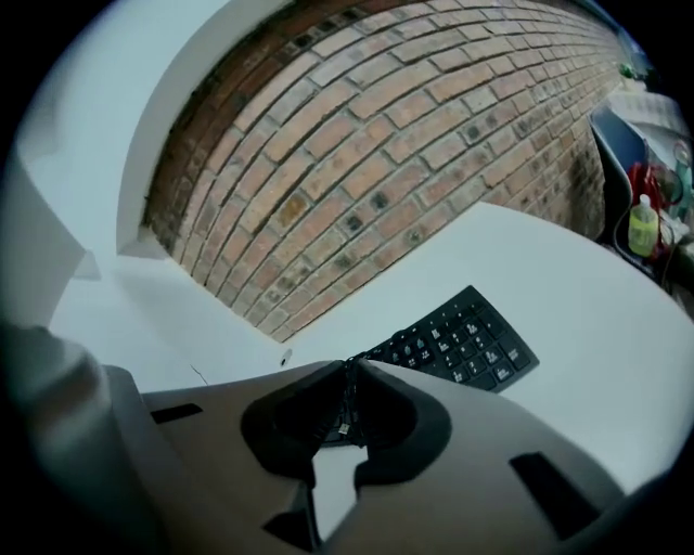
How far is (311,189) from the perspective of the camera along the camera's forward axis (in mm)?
410

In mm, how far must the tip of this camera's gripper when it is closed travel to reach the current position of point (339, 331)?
388

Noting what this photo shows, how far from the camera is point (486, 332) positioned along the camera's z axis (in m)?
0.167

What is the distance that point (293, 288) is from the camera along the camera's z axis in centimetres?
56.7

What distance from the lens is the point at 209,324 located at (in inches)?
20.84

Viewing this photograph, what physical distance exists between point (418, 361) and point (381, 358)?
2.65 inches

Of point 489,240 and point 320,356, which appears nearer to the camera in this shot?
point 489,240

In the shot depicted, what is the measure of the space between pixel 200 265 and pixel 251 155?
46.3 cm

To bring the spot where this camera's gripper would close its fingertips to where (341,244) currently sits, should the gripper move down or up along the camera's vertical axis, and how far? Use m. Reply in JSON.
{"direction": "up", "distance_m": 0.159}

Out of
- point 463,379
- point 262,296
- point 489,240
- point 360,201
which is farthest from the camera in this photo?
point 262,296

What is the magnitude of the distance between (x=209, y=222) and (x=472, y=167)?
2.770 feet

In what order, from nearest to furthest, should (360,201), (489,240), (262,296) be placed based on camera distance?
(489,240) < (360,201) < (262,296)

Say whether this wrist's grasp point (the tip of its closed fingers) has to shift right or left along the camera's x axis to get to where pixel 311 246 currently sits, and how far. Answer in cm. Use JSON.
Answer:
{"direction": "left", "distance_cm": 10.6}

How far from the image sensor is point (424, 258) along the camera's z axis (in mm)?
427

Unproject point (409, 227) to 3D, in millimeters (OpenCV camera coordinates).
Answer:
(176, -154, 455)

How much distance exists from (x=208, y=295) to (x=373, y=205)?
741 millimetres

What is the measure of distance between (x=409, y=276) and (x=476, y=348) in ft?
0.906

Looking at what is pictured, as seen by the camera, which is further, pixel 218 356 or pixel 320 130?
pixel 218 356

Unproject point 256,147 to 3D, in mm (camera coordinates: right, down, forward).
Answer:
(-254, -364, 349)

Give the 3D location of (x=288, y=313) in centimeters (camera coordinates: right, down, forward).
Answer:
(-23.7, 13.4, 62.7)

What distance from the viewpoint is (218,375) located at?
44.6cm

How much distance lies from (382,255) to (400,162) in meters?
0.269

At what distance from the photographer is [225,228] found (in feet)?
1.508

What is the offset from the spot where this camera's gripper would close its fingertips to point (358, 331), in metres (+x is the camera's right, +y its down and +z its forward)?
(0.032, 0.083, 0.321)

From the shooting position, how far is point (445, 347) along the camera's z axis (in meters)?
0.196

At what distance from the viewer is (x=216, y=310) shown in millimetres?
583

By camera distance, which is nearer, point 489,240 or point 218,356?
point 489,240
